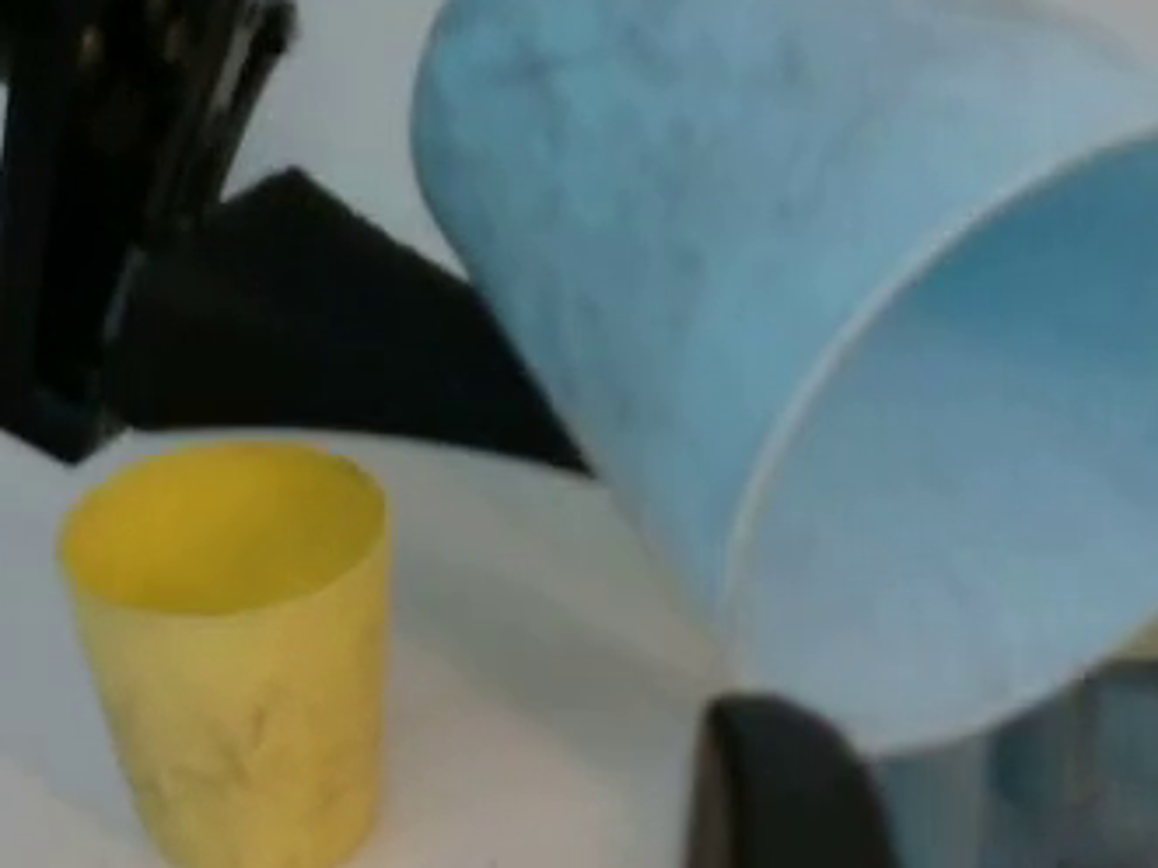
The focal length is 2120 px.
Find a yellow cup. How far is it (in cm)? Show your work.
Pixel: (222, 565)
Edge pixels: (92, 665), (383, 665)
Apparent size = 383 - 92 = 291 px
True size: about 6.7 cm
Distance from the camera = focal length * true size / apparent size = 2120 * 6.7 / 291 = 48.8 cm
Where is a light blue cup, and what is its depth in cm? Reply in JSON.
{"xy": [827, 222], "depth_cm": 19.6}
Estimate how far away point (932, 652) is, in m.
0.221
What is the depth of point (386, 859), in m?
0.505
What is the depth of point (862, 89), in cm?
20.3
